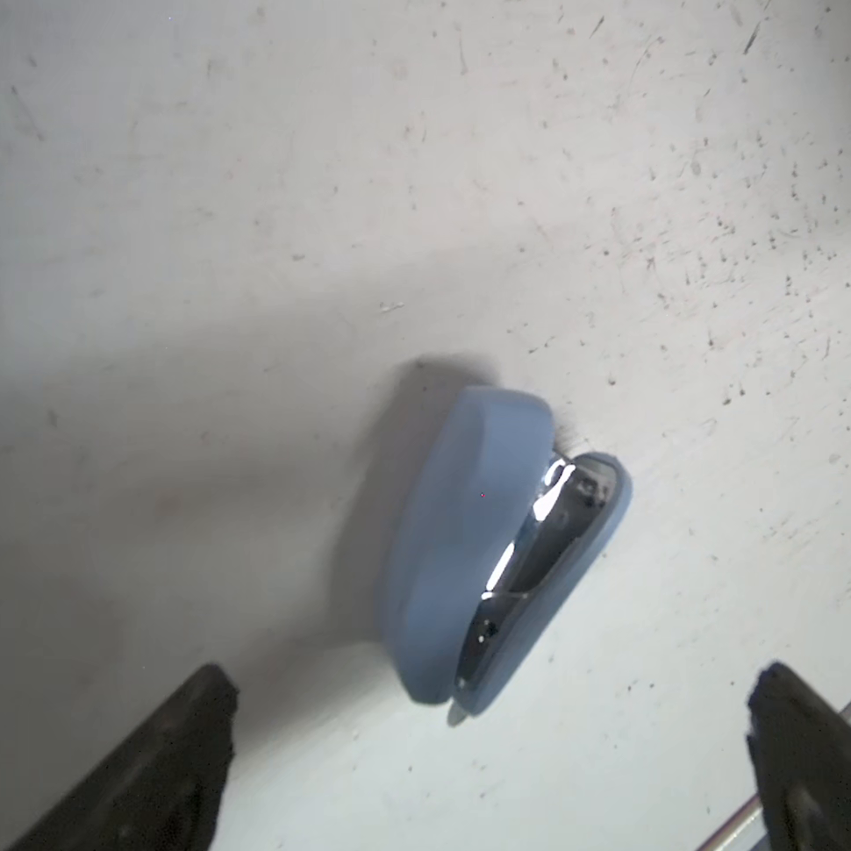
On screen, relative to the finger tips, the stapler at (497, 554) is higher.
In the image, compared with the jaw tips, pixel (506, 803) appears lower.
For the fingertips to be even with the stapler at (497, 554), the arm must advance 2.8 cm.
